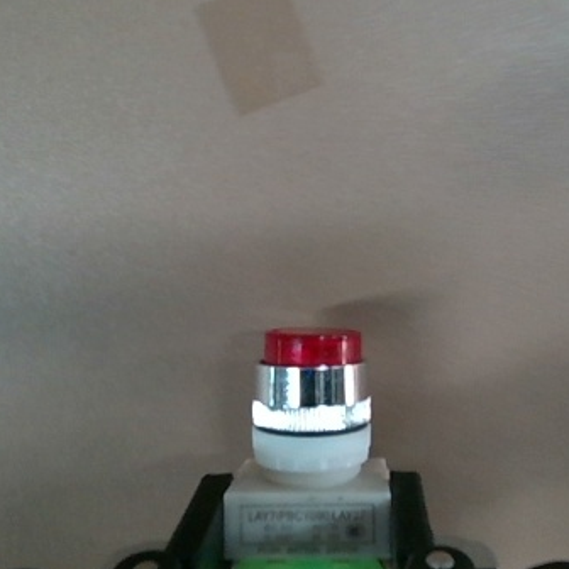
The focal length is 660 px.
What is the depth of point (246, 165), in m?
0.168
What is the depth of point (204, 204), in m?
0.170
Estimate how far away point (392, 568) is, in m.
0.139
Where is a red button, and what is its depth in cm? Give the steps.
Pixel: (288, 348)
Endpoints: (265, 348), (361, 348)
Size in pixels = 361 - 265 = 96 px
Physical size ≈ 2.3 cm
Depth = focal length * physical size / size in pixels = 660 * 2.3 / 96 = 15.8 cm
